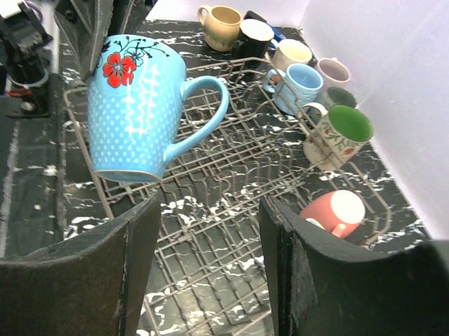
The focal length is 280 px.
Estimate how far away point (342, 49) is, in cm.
79.5
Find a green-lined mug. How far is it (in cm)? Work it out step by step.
Pixel: (346, 129)
Edges: (319, 122), (354, 154)
Size in the image = sqrt((354 - 319)^2 + (154 - 122)^2) = 47 px
Real size ≈ 9.7 cm
Depth = focal length * real size / size in the image = 280 * 9.7 / 47 = 57.8 cm
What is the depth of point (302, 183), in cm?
57.1
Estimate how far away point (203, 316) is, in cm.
40.9
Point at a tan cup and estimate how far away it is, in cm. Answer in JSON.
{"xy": [222, 21], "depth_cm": 73.3}
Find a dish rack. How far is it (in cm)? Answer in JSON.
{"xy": [208, 290], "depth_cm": 42.9}
